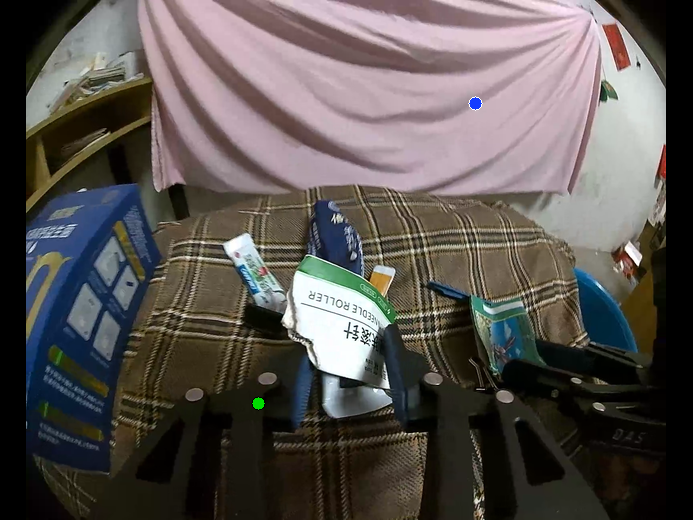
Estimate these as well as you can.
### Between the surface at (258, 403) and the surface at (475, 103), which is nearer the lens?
surface at (258, 403)

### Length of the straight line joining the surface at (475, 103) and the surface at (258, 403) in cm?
97.3

